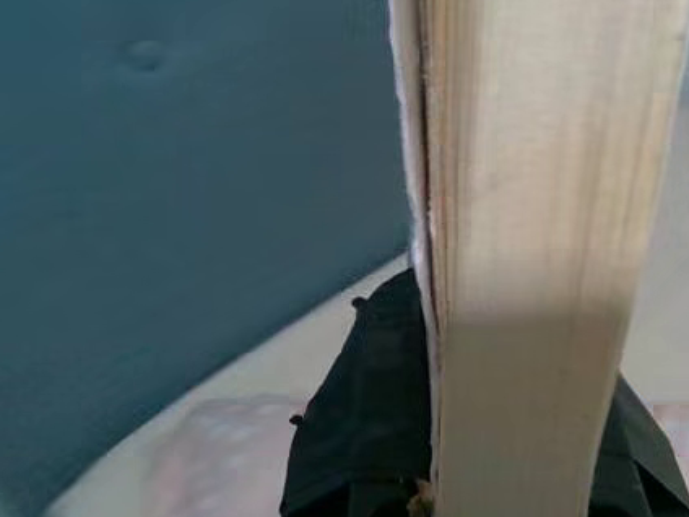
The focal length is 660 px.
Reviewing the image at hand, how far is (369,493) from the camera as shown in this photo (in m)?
0.064

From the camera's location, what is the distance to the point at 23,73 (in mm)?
426

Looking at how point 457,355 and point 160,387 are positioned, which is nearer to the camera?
point 457,355

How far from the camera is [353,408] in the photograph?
7.2 cm

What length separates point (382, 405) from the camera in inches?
2.79

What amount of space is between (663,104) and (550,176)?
0.037 feet

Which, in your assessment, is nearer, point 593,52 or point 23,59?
point 593,52

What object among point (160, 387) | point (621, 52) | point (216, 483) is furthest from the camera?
point (160, 387)

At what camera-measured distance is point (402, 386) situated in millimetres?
72

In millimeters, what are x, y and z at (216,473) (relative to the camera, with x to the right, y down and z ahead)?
(-70, 119, 379)

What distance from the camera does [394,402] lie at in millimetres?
71

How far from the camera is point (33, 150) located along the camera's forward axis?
1.495 ft

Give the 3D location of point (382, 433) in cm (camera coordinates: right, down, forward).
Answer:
(0.4, 1.8, 6.9)

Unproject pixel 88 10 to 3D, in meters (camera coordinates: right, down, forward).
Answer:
(-0.165, -0.160, 0.424)

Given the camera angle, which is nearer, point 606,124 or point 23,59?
point 606,124

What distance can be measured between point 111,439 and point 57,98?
32.4 centimetres

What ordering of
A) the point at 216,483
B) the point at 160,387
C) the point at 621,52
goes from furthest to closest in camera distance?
the point at 160,387 > the point at 216,483 > the point at 621,52

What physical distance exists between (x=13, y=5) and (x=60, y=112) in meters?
0.075

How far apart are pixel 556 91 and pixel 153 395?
61.5 centimetres

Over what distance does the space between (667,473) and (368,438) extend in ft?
0.106

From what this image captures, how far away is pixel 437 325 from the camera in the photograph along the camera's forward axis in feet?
0.206

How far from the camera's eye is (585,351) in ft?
0.195

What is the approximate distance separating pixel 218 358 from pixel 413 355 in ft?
1.924
